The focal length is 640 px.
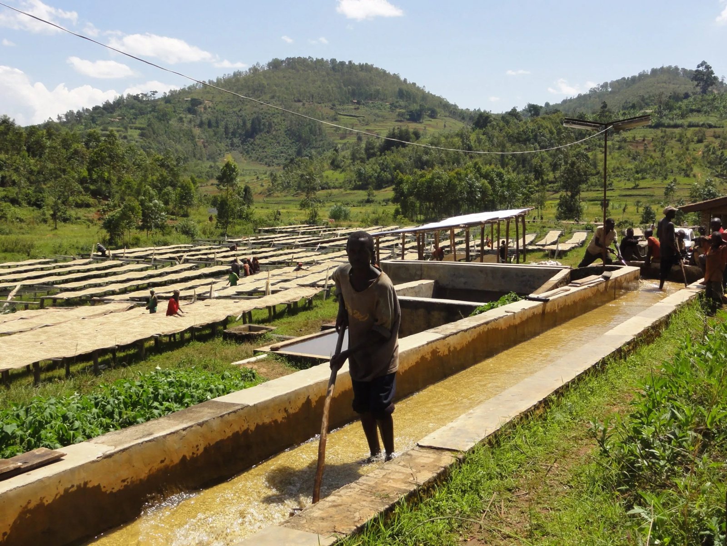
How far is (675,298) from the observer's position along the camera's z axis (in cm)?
907

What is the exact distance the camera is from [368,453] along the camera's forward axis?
456 cm

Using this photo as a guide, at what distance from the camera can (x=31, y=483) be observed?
3205mm

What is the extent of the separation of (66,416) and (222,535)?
184 centimetres

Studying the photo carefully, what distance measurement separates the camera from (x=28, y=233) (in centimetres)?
3869

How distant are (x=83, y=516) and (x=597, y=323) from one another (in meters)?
7.28

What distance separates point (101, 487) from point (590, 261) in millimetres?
11759

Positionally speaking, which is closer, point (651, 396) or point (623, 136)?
point (651, 396)

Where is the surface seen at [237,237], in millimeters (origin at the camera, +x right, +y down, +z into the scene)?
(-8336, -2358, 42000)

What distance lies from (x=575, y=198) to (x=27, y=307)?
35.3m

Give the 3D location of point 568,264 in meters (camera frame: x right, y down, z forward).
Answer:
(7.77, -0.34, 24.11)

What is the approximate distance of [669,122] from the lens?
79750 millimetres

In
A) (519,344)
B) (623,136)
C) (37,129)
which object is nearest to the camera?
(519,344)

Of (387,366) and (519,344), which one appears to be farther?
(519,344)

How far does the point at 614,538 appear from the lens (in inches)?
106

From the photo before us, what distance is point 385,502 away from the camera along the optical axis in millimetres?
2986

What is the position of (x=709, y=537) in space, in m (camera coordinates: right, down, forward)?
(1.39, 1.06, 2.54)

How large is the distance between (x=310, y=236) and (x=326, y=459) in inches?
1334

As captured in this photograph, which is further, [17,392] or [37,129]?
[37,129]

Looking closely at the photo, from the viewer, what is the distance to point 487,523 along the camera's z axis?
3012 millimetres

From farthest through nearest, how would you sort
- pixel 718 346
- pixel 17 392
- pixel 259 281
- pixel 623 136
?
pixel 623 136 → pixel 259 281 → pixel 17 392 → pixel 718 346

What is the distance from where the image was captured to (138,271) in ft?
86.1

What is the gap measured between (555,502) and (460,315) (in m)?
6.06
